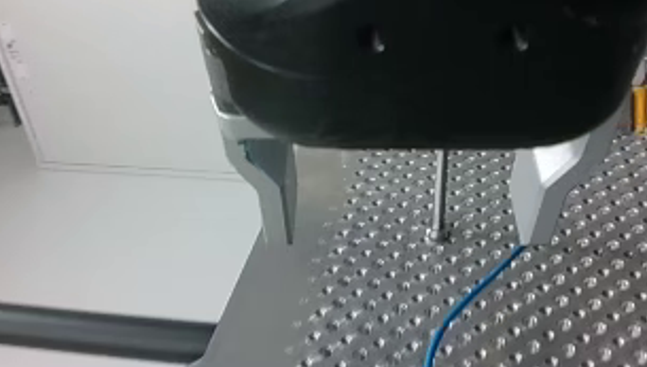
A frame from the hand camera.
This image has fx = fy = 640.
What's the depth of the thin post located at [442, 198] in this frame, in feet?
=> Roughly 1.5 ft.
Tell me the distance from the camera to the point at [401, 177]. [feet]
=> Somewhere near 1.7 ft.
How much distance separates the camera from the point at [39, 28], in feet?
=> Approximately 5.3 ft.
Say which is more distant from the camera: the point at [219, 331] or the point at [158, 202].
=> I think the point at [158, 202].
